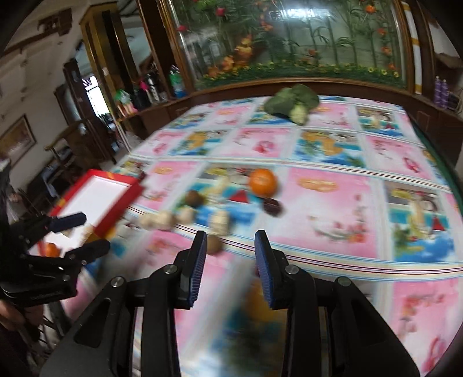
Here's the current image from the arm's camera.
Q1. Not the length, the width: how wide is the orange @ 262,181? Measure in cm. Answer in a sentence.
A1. The physical width of the orange @ 262,181 comes out to 3.4 cm.

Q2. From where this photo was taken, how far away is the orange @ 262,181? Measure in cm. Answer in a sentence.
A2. The distance from the camera to the orange @ 262,181 is 20.6 cm.

